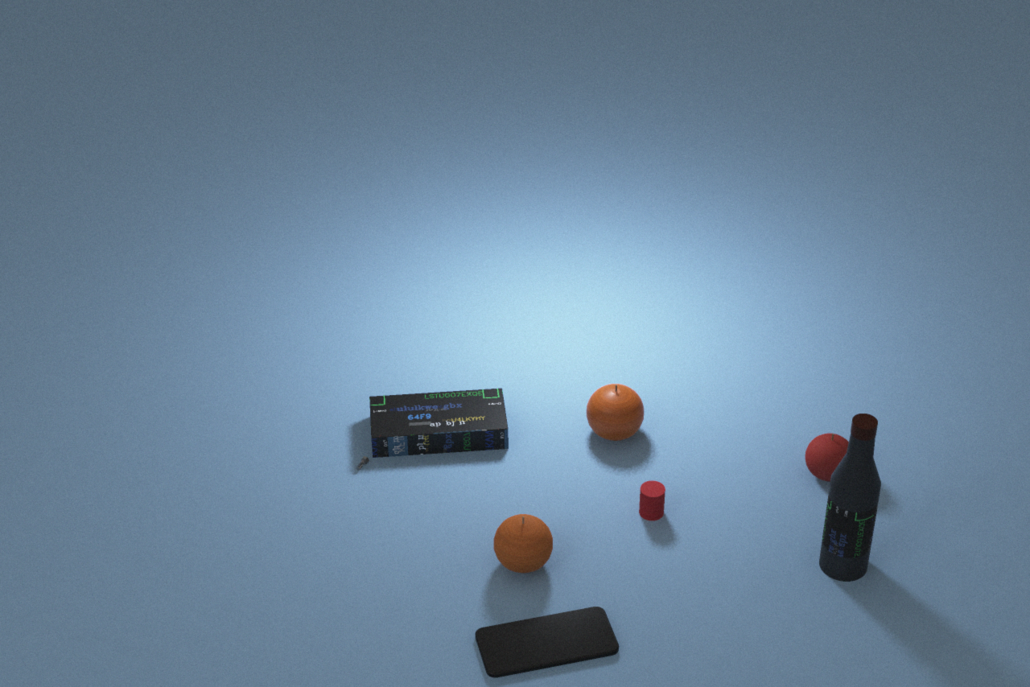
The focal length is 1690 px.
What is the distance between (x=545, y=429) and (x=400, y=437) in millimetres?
207

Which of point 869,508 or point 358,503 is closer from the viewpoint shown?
point 869,508

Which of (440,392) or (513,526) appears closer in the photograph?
(513,526)

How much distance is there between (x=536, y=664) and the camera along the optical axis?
1969mm

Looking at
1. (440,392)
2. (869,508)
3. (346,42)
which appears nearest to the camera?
(869,508)

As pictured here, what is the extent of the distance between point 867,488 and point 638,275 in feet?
2.38

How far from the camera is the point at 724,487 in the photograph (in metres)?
2.23

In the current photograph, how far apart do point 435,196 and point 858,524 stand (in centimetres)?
107.0

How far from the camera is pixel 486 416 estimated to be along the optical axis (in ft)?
7.54

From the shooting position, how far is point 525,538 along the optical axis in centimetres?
206.2

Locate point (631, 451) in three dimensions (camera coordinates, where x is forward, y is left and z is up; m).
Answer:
(2.291, -0.158, -0.147)

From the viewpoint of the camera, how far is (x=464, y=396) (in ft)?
7.65

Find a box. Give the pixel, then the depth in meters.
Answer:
(438, 422), 2.286 meters

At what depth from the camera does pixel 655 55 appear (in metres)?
3.24

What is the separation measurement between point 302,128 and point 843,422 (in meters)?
1.18

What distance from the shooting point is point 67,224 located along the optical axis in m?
2.76

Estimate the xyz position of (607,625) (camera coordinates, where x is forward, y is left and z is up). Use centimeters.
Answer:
(201.9, -11.0, -33.8)

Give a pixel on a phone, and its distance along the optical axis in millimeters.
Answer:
(545, 641), 1999 millimeters

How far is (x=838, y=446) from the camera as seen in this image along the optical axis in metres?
2.21
